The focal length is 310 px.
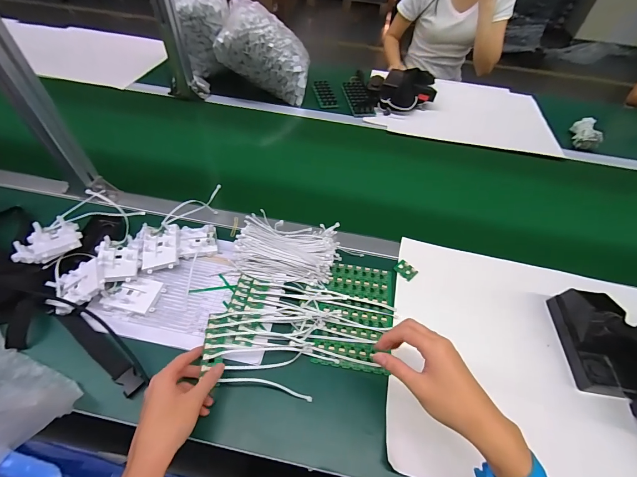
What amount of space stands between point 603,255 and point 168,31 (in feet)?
6.398

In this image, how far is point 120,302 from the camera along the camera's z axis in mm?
496

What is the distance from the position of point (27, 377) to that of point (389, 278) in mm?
553

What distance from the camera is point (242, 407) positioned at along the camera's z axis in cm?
42.0

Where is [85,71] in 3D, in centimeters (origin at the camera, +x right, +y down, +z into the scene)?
(-71.6, -51.2, 95.7)

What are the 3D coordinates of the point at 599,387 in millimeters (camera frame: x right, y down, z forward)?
(413, 219, 459)

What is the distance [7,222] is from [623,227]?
205.9cm

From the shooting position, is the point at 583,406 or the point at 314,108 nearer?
the point at 583,406

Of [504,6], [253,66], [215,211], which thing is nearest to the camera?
[215,211]

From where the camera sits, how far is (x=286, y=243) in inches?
22.39

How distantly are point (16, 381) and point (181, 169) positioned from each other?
808 millimetres

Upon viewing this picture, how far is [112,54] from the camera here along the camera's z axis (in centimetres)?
101.4

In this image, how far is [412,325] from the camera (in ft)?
1.266

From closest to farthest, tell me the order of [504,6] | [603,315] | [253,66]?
[603,315] → [253,66] → [504,6]

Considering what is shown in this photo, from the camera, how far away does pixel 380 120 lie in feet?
2.935

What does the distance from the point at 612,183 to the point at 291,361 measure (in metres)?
1.617

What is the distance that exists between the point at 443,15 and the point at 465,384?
1235 millimetres

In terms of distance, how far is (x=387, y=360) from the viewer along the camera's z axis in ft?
1.188

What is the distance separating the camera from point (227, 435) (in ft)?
1.293

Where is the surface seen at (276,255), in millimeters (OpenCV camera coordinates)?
(-76, 31, 561)

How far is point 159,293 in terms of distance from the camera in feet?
1.696

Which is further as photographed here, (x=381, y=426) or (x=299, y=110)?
(x=299, y=110)

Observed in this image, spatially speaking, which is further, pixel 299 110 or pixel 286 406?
pixel 299 110
